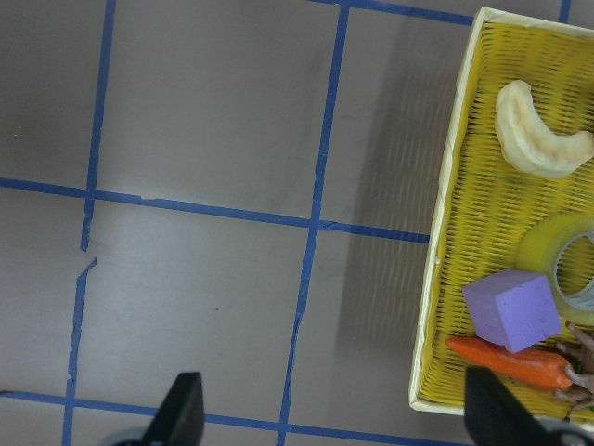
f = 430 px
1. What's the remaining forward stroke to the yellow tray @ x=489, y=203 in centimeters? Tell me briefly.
Still 31.8cm.
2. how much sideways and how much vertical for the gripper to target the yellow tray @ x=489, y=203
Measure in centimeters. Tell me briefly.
Just 19.3cm right and 4.8cm up.
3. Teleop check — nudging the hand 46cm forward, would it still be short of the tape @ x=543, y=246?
No
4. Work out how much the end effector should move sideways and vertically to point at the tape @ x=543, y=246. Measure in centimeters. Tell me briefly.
The move is 23.2cm right and 0.7cm up.
